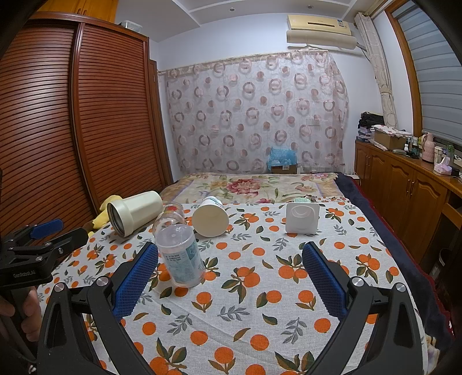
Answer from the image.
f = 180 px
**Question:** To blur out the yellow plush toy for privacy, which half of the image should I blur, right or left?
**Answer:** Left.

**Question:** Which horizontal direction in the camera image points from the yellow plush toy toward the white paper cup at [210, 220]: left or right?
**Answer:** Right.

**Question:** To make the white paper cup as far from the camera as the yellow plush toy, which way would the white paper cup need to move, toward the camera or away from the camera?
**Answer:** Away from the camera.

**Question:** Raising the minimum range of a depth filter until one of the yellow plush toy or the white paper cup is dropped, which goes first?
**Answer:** The white paper cup.

